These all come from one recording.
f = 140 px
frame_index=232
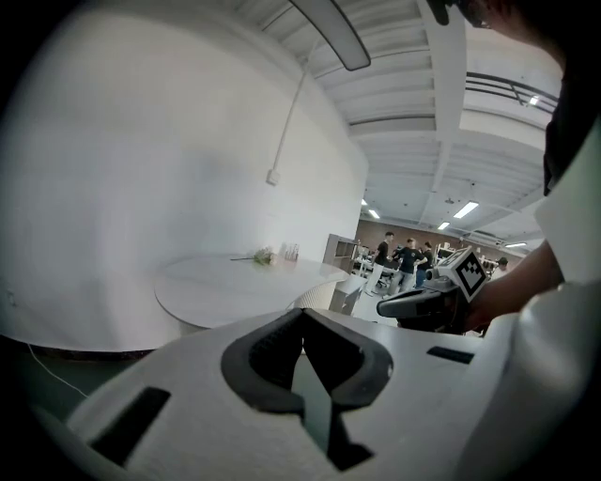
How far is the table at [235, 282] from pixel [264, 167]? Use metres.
0.79 m
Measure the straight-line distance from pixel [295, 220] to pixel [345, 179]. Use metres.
1.12 m
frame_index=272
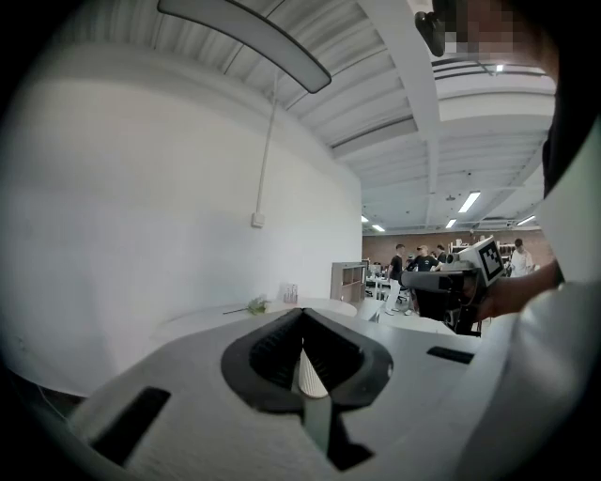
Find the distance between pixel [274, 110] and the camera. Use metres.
1.12 m
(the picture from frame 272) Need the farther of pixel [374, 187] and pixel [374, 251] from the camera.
pixel [374, 251]
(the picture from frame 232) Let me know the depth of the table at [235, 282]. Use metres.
0.54 m
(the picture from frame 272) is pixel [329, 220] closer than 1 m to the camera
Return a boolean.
false
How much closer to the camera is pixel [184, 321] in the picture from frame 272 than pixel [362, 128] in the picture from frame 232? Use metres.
1.08 m
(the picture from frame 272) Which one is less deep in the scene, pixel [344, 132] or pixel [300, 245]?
pixel [300, 245]
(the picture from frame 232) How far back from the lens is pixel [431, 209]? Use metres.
3.51 m
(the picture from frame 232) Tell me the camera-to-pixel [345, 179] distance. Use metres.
1.87 m
